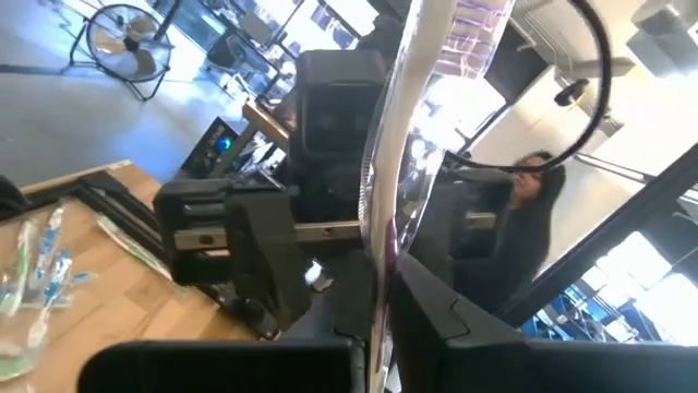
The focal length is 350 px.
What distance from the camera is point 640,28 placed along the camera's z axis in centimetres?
231.7

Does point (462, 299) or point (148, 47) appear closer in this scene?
point (462, 299)

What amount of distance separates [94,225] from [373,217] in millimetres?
656

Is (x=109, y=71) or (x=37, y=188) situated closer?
(x=37, y=188)

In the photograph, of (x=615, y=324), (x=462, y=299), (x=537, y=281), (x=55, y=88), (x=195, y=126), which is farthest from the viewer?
(x=615, y=324)

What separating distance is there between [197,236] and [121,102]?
10.066 feet

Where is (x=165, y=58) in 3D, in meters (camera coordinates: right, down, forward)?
(-1.550, -1.179, 2.919)

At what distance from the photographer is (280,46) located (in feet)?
12.956

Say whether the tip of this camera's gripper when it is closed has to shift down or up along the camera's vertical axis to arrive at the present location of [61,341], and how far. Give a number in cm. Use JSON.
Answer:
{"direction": "down", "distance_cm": 15.3}

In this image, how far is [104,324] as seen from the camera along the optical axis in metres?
0.475

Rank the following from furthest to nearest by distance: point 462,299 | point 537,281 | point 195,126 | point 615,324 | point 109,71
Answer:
1. point 615,324
2. point 195,126
3. point 109,71
4. point 537,281
5. point 462,299

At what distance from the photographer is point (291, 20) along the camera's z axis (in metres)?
3.908

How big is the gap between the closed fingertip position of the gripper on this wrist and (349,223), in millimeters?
86

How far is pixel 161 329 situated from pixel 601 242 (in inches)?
27.96

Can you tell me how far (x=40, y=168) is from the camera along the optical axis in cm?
166.9

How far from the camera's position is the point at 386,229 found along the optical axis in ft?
0.302

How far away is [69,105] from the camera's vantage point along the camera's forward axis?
2.180m

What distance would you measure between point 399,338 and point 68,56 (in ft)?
11.374

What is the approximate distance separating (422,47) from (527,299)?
0.642 m

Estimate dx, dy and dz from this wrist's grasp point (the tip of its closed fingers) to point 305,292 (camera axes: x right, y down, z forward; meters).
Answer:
(-0.029, 0.019, 0.037)

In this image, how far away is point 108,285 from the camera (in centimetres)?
52.2

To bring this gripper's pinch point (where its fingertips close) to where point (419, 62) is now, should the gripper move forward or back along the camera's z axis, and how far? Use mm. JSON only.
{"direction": "back", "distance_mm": 26}

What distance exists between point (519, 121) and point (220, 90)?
3752 mm

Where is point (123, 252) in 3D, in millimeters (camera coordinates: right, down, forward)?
(-381, 88, 586)

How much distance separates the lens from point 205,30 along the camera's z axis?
390.2cm

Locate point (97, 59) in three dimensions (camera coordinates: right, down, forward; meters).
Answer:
(-1.940, -1.073, 2.671)
